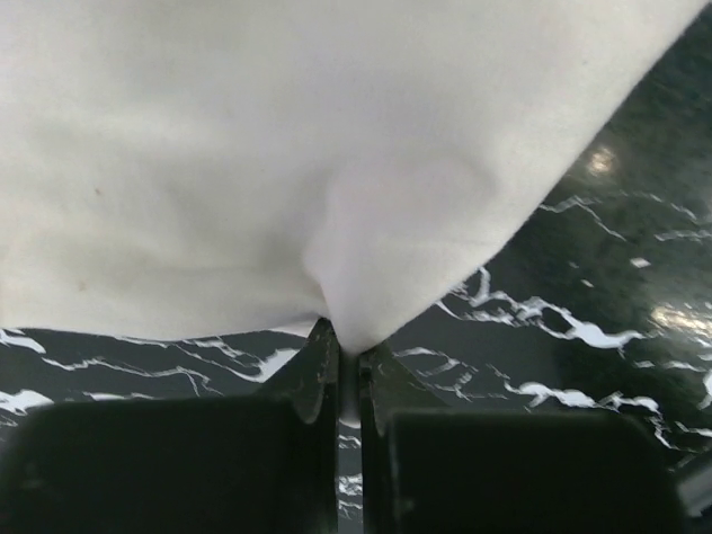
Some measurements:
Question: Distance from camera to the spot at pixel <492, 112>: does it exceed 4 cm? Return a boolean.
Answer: True

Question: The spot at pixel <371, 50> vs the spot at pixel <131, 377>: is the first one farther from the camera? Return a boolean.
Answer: False

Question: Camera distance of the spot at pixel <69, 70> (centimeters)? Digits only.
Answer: 11.1

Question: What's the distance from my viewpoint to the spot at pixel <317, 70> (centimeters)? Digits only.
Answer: 10.6

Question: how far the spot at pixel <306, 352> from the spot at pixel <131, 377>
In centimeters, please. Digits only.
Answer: 12.4

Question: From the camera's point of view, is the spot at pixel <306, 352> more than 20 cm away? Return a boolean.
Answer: False

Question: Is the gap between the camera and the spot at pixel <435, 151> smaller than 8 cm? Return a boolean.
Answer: False

